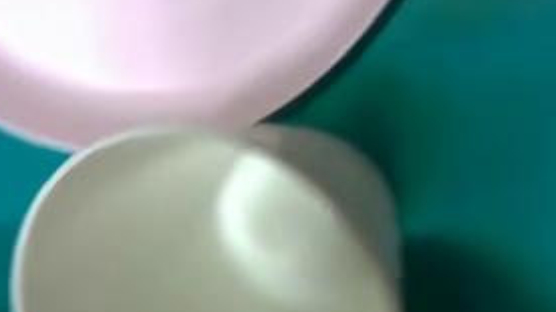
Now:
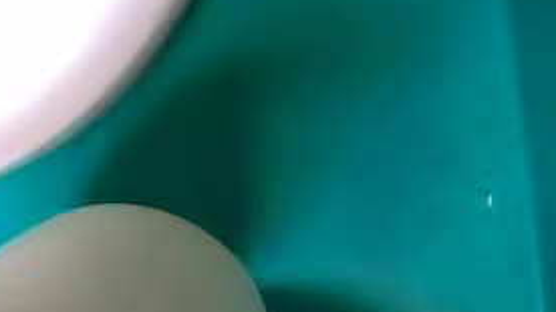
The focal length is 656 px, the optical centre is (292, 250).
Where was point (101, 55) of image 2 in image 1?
[305, 56]
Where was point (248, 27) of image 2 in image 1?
[425, 39]
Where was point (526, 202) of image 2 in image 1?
out of view
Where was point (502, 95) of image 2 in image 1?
out of view
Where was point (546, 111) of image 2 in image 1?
out of view
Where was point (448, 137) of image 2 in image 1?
out of view
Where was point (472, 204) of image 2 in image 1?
out of view
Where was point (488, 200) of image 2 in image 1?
out of view
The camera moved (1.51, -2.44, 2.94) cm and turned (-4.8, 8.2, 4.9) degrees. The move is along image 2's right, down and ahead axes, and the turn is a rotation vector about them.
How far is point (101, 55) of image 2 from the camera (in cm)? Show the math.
In image 1: (305, 56)
Lens distortion: small
With the camera's turn undone = (305, 56) rotated by (4.8, -8.2, -4.9) degrees = (190, -4)
Parallax in x = 190 - 101 = 89 px
Pixels from centre = 190 - 292 = -102 px
Depth = (focal length · move right - pixels from centre · move ahead) / parallax = (656 · 1.51 - (-102) · 2.94) / 89 = (990.56 - (-299.88)) / 89 = 1290.44 / 89 = 14.5 cm
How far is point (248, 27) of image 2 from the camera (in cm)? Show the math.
In image 1: (425, 39)
Lens distortion: small
With the camera's turn undone = (425, 39) rotated by (4.8, -8.2, -4.9) degrees = (311, -26)
Parallax in x = 311 - 248 = 63 px
Pixels from centre = 311 - 292 = 19 px
Depth = (focal length · move right - pixels from centre · move ahead) / parallax = (656 · 1.51 - 19 · 2.94) / 63 = (990.56 - 55.86) / 63 = 934.7 / 63 = 14.8 cm
